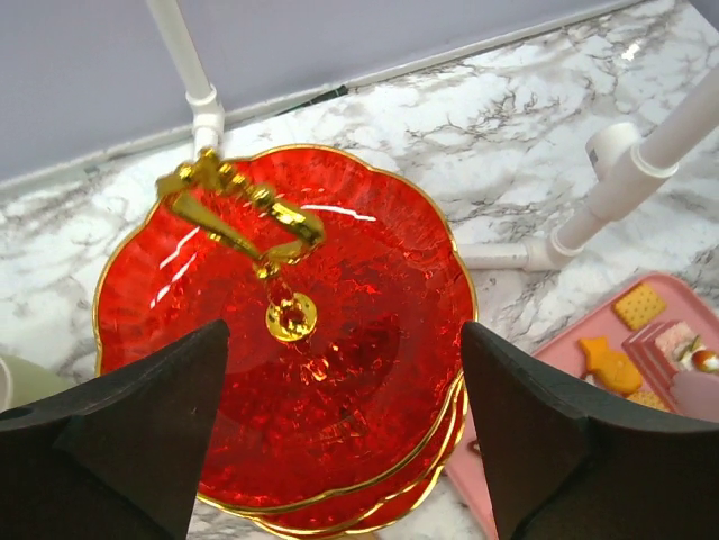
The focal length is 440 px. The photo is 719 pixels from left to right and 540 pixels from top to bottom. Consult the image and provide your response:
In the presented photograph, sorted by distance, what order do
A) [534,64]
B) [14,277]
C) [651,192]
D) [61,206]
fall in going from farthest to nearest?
[534,64] → [61,206] → [14,277] → [651,192]

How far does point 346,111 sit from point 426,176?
0.427 feet

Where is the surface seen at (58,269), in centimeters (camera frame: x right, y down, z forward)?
(-31.6, -0.6, 45.3)

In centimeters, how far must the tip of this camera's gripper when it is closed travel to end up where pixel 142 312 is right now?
9.9

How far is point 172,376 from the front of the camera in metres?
0.105

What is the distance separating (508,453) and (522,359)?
2.2 centimetres

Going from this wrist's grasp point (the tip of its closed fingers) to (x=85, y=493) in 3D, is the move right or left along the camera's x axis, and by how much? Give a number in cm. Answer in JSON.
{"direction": "left", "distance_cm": 4.0}

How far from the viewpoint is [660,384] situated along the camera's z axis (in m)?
0.298

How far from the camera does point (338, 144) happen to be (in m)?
0.515

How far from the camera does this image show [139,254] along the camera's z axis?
19.7 cm

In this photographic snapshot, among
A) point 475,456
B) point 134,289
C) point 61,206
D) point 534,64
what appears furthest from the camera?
point 534,64

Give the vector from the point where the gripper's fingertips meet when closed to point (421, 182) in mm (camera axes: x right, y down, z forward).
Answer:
(73, -123, 347)

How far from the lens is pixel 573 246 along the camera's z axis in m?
0.408

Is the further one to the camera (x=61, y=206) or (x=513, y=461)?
(x=61, y=206)

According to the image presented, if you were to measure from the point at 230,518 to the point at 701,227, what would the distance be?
56.0 centimetres

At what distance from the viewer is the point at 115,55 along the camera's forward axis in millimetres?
425

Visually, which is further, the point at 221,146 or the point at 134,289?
the point at 221,146

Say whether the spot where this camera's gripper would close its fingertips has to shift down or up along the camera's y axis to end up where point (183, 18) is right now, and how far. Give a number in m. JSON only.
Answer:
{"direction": "up", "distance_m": 0.254}

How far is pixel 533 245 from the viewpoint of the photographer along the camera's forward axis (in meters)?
0.433

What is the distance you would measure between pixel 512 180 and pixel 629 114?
0.187 metres

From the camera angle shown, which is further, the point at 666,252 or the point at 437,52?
the point at 437,52

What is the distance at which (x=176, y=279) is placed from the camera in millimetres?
199

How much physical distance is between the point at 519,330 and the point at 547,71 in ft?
1.152

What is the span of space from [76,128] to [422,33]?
0.422 meters

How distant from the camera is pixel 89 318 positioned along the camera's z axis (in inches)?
17.07

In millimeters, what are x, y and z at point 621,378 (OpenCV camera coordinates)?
(236, 94, 399)

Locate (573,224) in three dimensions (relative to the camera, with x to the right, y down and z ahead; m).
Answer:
(0.185, -0.045, 0.386)
